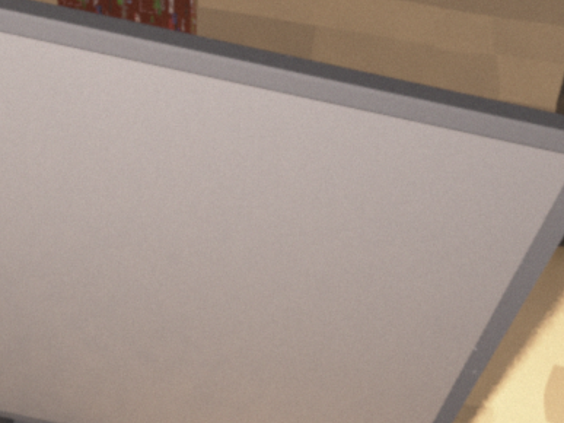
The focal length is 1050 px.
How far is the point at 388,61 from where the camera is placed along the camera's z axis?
946 mm

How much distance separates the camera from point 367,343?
45.3 cm

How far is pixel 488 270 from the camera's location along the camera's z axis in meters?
0.386

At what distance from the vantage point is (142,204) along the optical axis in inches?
15.60

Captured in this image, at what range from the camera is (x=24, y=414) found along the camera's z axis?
610 mm

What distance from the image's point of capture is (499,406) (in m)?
0.774

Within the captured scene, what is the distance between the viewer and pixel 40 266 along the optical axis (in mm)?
453
